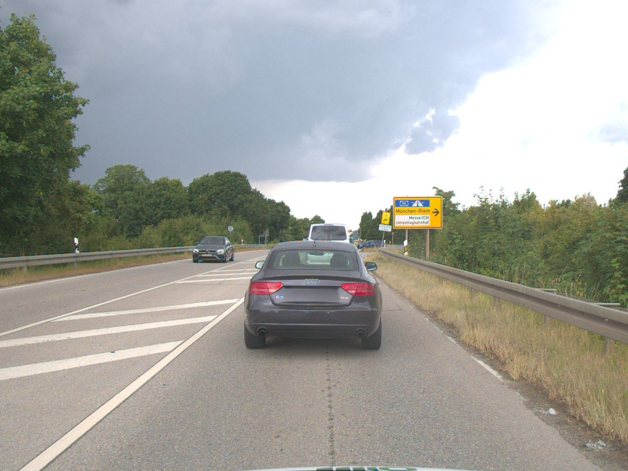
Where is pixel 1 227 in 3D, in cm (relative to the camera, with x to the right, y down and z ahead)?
(-1208, -29, 2492)

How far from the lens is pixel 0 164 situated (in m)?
21.7

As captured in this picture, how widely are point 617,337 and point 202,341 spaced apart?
17.9 feet

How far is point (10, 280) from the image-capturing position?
1867cm

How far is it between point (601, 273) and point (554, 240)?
24.9 metres

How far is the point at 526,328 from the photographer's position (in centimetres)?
836

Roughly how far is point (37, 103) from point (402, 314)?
16.4 m

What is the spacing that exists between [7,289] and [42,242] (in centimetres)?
872

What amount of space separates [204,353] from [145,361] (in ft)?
2.63

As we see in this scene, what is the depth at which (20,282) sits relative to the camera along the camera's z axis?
18.7 m

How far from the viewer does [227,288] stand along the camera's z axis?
18123 mm

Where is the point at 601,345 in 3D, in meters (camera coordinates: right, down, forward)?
(3.24, 1.18, 7.06)

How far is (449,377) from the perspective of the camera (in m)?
6.79

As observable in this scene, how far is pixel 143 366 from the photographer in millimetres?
7275

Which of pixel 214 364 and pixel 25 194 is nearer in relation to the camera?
pixel 214 364

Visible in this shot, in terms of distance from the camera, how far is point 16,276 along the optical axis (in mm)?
19917

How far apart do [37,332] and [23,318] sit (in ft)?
6.12

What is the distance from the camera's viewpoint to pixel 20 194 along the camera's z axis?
23.9m

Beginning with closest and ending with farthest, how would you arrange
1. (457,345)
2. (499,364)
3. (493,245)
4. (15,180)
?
(499,364)
(457,345)
(493,245)
(15,180)

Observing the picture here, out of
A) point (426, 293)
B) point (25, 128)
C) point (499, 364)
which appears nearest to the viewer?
point (499, 364)

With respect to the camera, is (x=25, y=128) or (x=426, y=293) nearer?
(x=426, y=293)

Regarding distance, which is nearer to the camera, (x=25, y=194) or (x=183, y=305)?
(x=183, y=305)

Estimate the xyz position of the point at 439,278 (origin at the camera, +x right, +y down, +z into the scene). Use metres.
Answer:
(3.38, 1.12, 17.04)
